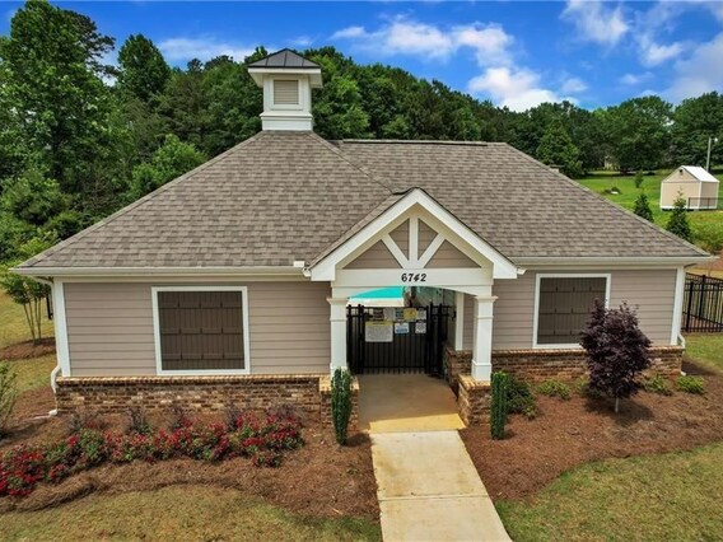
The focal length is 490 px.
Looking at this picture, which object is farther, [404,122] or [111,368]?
[404,122]

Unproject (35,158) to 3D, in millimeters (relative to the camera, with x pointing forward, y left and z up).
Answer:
(31646, 20739, 7169)

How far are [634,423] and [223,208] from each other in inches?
382

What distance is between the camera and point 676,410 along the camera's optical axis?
32.6ft

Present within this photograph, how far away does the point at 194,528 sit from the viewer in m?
6.63

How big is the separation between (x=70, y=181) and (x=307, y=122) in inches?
1098

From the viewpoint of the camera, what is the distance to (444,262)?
9.36m

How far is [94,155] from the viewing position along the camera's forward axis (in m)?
35.0

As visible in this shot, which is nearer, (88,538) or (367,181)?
(88,538)

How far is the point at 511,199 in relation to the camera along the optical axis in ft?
41.4

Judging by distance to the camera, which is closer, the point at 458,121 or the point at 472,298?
the point at 472,298

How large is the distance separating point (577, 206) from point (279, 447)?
30.6 feet

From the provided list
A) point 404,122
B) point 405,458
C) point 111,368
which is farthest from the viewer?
point 404,122

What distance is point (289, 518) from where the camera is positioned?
6.83 meters

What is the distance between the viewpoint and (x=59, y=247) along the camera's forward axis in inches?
399

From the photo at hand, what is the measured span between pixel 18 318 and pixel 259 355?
13828mm

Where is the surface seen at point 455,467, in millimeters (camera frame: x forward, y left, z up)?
(8087, -1567, -3284)

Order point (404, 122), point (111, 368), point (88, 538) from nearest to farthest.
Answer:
point (88, 538)
point (111, 368)
point (404, 122)

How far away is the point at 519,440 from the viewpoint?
8811 millimetres

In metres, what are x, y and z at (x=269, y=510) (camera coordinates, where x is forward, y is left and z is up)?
(7.00, 1.31, -3.43)

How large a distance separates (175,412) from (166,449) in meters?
1.91

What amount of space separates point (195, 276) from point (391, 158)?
681 centimetres

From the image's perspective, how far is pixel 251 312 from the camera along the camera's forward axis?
33.3ft
